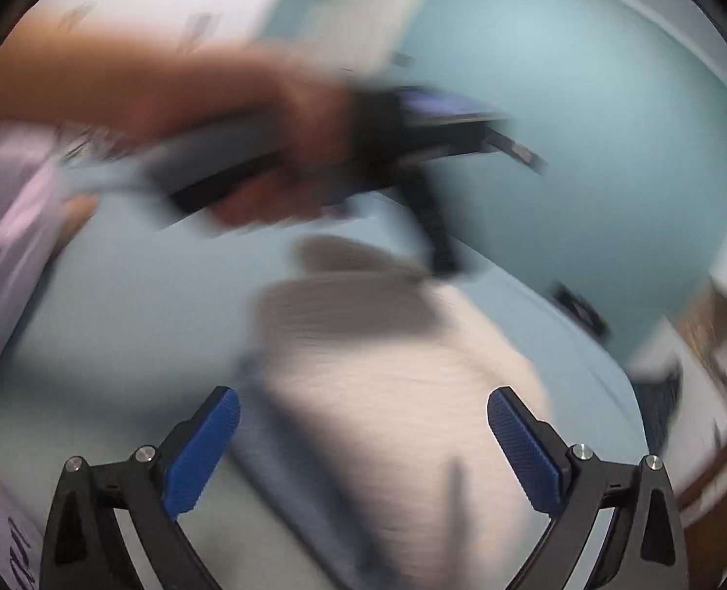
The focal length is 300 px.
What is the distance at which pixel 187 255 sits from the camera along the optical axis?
38.2 cm

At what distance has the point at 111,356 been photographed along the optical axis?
0.699ft

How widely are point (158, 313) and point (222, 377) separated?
11.4cm

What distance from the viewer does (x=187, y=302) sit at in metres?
0.319

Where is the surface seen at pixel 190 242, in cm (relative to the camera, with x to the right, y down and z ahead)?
(-27.0, -8.3, 40.7)

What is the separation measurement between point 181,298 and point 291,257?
0.215 m

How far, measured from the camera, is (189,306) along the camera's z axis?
0.315 meters

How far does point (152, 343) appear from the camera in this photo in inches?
9.96

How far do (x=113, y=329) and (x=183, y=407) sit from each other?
0.126m

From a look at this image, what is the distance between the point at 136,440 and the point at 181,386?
73mm

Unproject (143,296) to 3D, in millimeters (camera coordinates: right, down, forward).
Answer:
(-262, 0, 288)

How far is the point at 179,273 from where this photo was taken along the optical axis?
34.8 cm

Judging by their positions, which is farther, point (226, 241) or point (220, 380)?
point (226, 241)

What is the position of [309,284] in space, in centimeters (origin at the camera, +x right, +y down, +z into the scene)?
(-4.0, -0.8, 21.8)

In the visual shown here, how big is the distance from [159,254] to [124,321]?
0.138 m

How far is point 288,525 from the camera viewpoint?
178mm

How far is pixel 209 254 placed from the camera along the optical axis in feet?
1.337

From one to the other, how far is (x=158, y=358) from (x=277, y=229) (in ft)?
1.201

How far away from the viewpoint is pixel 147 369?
8.95 inches
